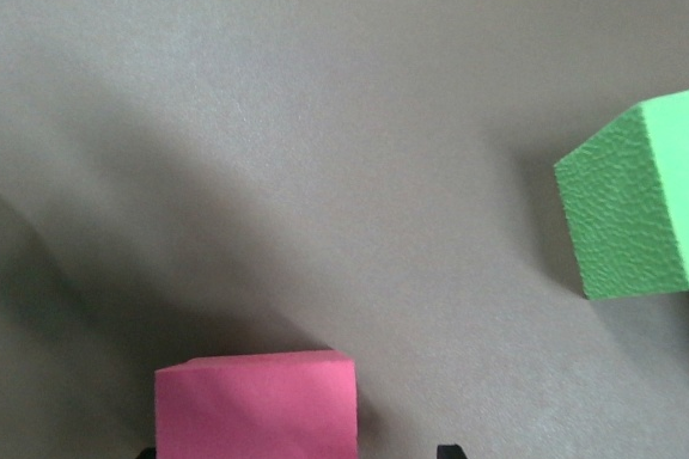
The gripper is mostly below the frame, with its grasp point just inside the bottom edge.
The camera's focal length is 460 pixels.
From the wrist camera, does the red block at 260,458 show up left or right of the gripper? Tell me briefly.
The red block at 260,458 lies to the gripper's left.
